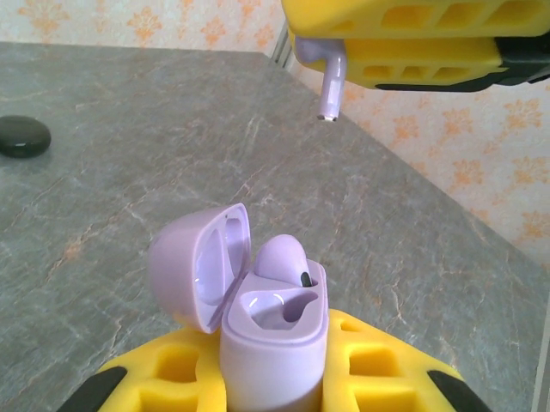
From the lens, the black disc @ column 20, row 138 is about 30.2 cm away.
The image puts the point at column 370, row 106 at a depth of 70.7 cm.
The camera's distance to the point at column 26, row 195 comes out to 28.4 cm.
Along the camera's viewing axis, the point at column 260, row 253 is 8.2 cm out.
In this image, the depth of the point at column 418, row 76 is roughly 11.3 cm.
Relative to the camera, the point at column 501, row 185 sits at a depth of 58.6 cm.
The point at column 154, row 198 is at a depth of 33.6 cm.
